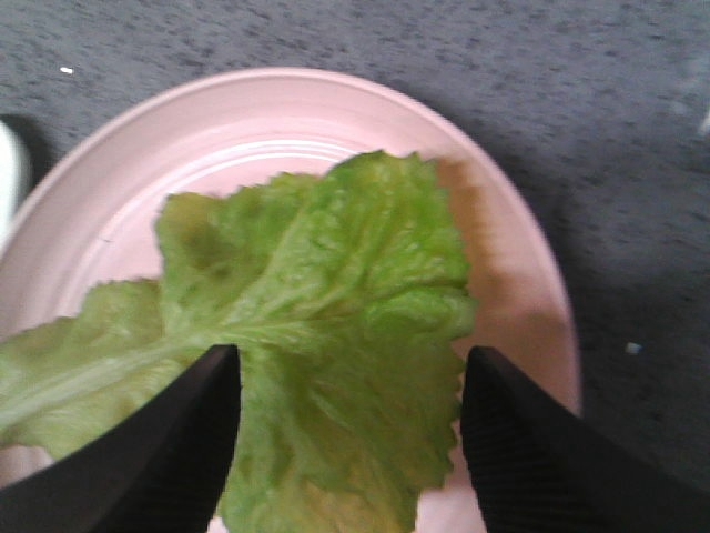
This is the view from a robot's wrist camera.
> Is the camera more than 400 mm away from the spot at (x=131, y=128)?
No.
> What's the distance between the spot at (x=59, y=211) and the spot at (x=332, y=443) in millimeters?
The estimated distance from the spot at (x=332, y=443) to the spot at (x=59, y=211) is 130 mm.
> Which would the camera see as farther away: the spot at (x=291, y=423) or the spot at (x=143, y=368)?
Between the spot at (x=291, y=423) and the spot at (x=143, y=368), the greater distance from the camera belongs to the spot at (x=143, y=368).
> Is the spot at (x=332, y=443) located more distant from the camera compared to the spot at (x=59, y=211)?
No.
> Any idea how far the spot at (x=143, y=368) is from the spot at (x=131, y=128) in millimeters?
The real-world distance between the spot at (x=143, y=368) and the spot at (x=131, y=128) is approximately 85 mm.
> Depth to the spot at (x=677, y=193), please. (Unit: millimeters)
Along the camera's viewing axis, the spot at (x=677, y=193) is 169 mm out.
> From this vantage point, how far off is the spot at (x=447, y=264) in millimeters?
The camera sees the spot at (x=447, y=264) at a depth of 150 mm.
> Checking: how far is the spot at (x=447, y=264) from the spot at (x=677, y=193) in millimeters?
The spot at (x=677, y=193) lies at a distance from the spot at (x=447, y=264) of about 79 mm.
